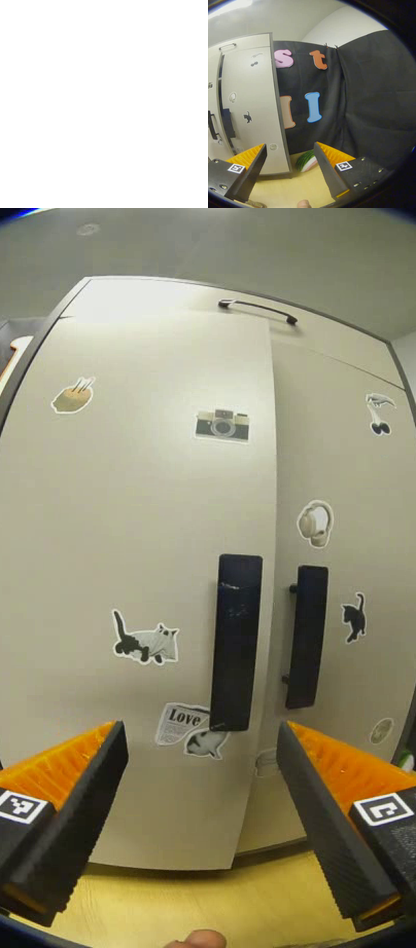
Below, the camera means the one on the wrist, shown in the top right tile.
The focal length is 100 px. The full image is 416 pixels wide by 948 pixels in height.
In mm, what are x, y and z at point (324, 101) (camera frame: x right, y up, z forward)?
(126, 28, 940)

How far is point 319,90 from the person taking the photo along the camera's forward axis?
2.998ft

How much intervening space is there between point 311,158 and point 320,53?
1.188 metres

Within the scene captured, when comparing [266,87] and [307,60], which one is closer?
[266,87]

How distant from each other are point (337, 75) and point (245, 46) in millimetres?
894

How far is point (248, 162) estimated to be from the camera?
67 mm

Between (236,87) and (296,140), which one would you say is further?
(296,140)

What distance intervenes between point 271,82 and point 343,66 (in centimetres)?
90.4

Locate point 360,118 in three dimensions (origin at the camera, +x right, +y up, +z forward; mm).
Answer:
(501, -156, 835)

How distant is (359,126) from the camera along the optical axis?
2.760 ft

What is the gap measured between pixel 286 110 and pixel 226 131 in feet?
1.856

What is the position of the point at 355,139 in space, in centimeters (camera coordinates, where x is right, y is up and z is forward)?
(50.4, -42.1, 88.5)

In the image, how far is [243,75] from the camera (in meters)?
0.319

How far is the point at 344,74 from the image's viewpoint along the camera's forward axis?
38.25 inches

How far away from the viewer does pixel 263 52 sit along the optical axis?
36.4cm

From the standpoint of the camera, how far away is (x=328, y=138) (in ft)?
3.273

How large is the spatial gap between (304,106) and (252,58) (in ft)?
2.089

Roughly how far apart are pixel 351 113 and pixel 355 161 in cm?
93.5

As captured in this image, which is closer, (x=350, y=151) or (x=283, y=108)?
(x=283, y=108)

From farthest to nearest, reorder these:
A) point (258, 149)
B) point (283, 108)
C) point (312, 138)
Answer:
point (312, 138)
point (283, 108)
point (258, 149)

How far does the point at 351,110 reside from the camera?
926 mm

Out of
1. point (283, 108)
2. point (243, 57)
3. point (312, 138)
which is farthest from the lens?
point (312, 138)

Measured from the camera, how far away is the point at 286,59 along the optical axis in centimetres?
77.9
